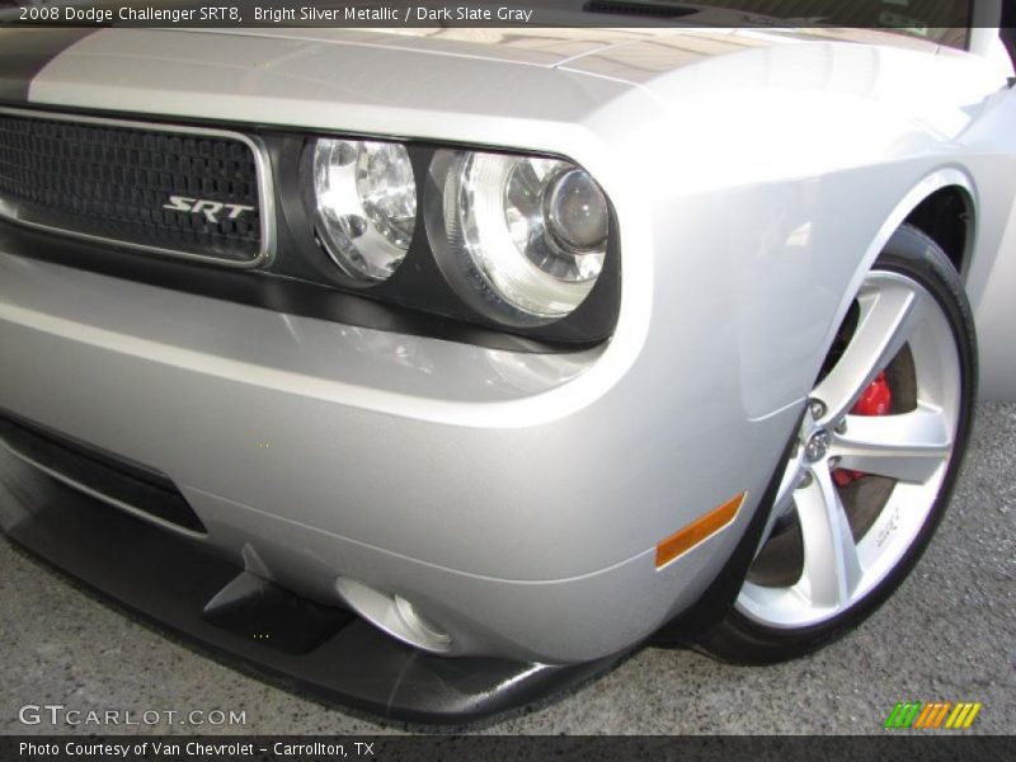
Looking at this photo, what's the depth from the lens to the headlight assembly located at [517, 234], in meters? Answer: 1.723 meters or so.
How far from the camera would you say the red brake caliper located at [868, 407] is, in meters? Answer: Around 2.419 meters.
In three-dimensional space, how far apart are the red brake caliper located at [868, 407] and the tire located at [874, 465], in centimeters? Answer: I get 14.9 centimeters.
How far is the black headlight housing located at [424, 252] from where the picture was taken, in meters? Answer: 1.732 meters from the camera.
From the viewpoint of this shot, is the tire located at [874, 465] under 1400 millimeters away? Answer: no
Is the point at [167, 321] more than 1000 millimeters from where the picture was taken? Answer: yes
